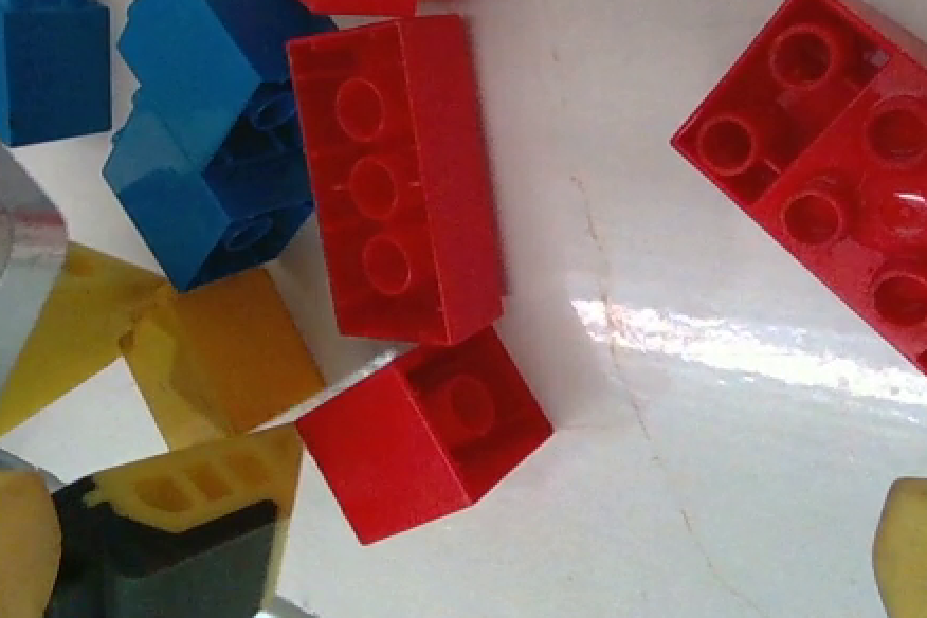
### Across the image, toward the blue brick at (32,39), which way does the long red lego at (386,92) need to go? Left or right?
left

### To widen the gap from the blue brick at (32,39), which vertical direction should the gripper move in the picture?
down

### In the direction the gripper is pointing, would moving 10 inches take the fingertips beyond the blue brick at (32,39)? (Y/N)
Y

